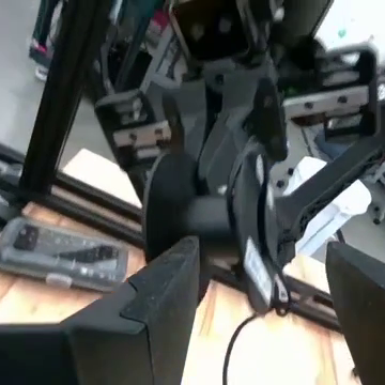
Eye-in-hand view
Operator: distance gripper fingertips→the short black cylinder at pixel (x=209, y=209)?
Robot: I'd put it at 1.9 in.
